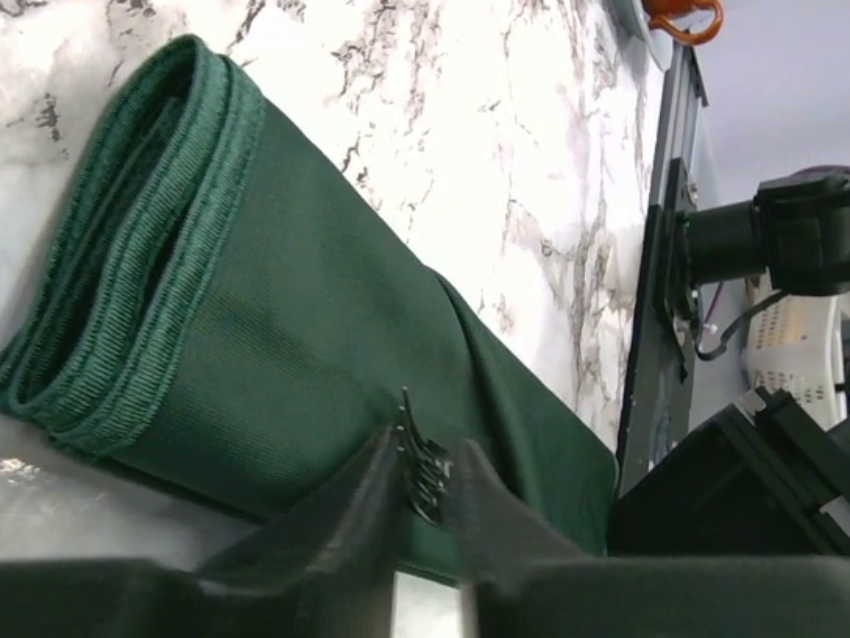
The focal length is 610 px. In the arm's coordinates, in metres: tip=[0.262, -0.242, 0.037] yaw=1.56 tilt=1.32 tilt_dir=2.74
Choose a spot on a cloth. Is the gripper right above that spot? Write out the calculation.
Cloth: pixel (231, 322)
Spot straight below the gripper: (416, 453)
Error right in the picture ~ -0.057 m
Error up in the picture ~ 0.017 m
Picture right, in the arm's axes = (cos(yaw), sin(yaw)) = (cos(1.56), sin(1.56)) = (0.011, 1.000)
Picture up, in the arm's axes = (-sin(yaw), cos(yaw)) = (-1.000, 0.011)
Move = error right * picture right + error up * picture up = -0.057 * (0.011, 1.000) + 0.017 * (-1.000, 0.011) = (-0.018, -0.057) m
Target = tip + move = (0.262, -0.242) + (-0.018, -0.057) = (0.244, -0.299) m
Length of the move = sqrt((-0.018)**2 + (-0.057)**2) = 0.060 m
Lined up (within 0.02 m)? 0.060 >= 0.02, so no
